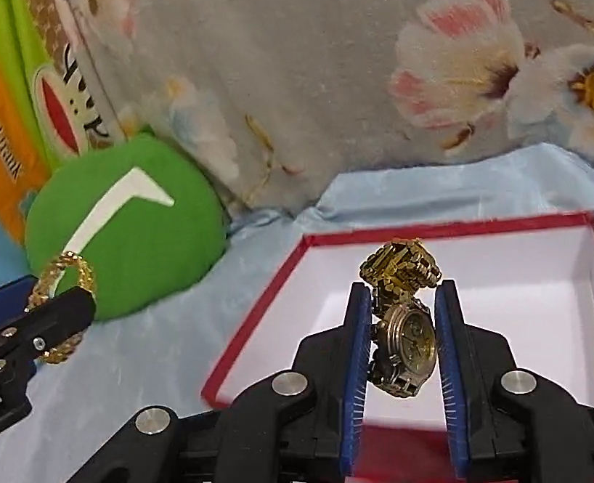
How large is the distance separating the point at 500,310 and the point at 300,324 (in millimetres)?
220

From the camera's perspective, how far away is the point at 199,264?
717 millimetres

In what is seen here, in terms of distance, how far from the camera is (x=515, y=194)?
501 millimetres

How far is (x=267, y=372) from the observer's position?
17.56 inches

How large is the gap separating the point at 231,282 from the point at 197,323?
0.261ft

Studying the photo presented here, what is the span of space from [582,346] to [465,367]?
14.06 inches

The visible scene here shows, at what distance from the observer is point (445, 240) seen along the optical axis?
452 millimetres

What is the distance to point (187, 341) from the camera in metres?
0.582

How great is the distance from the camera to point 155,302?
27.24 inches

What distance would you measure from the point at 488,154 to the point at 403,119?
124 millimetres

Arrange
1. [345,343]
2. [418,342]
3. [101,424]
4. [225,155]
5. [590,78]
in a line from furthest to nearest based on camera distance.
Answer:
[225,155] → [101,424] → [590,78] → [418,342] → [345,343]

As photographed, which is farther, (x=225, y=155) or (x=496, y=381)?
(x=225, y=155)

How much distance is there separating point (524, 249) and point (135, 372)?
0.500 meters

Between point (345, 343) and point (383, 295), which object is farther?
point (383, 295)

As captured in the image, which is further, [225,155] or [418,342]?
[225,155]

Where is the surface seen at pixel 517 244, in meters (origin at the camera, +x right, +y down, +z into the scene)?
(0.223, 0.006, 0.421)

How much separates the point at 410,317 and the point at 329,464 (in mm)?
63

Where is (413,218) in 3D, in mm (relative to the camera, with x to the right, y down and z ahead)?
(153, -29, 580)

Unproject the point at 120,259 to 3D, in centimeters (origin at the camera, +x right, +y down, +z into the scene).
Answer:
(-28.2, 3.4, 67.9)

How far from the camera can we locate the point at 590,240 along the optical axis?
0.376 metres

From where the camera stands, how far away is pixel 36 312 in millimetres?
165

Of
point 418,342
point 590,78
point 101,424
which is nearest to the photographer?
point 418,342

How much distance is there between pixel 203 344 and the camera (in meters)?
0.565
